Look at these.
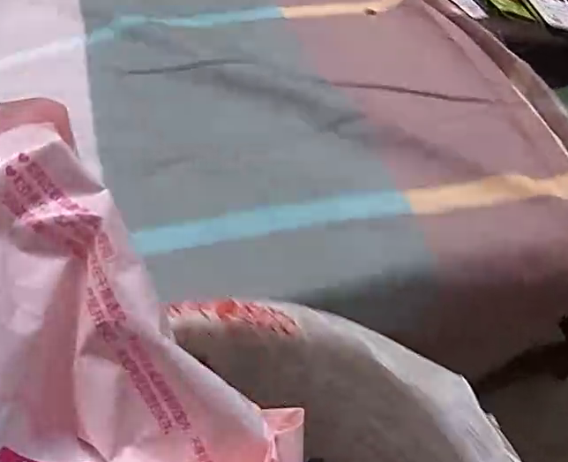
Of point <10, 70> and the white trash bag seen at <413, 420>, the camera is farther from point <10, 70>.
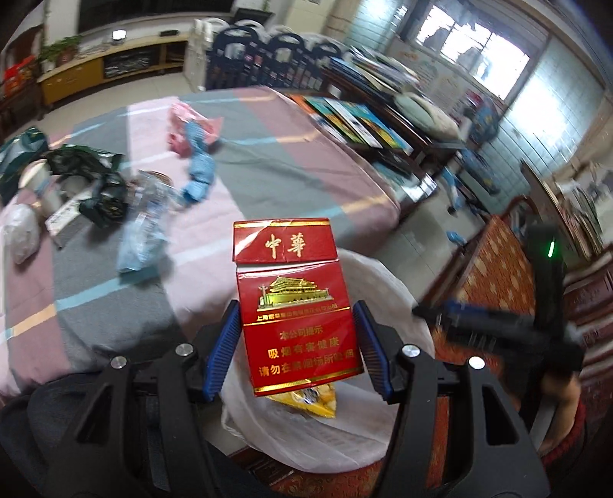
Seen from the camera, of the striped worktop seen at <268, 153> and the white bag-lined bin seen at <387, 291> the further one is the striped worktop.
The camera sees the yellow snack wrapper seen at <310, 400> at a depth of 12.6 inches.
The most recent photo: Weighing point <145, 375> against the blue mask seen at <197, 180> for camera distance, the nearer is point <145, 375>.
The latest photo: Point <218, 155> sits 14.4 inches from the camera.
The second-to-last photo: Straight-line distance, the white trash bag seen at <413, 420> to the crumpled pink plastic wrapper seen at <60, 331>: 7.1 inches.
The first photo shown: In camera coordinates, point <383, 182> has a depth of 11.7 inches.
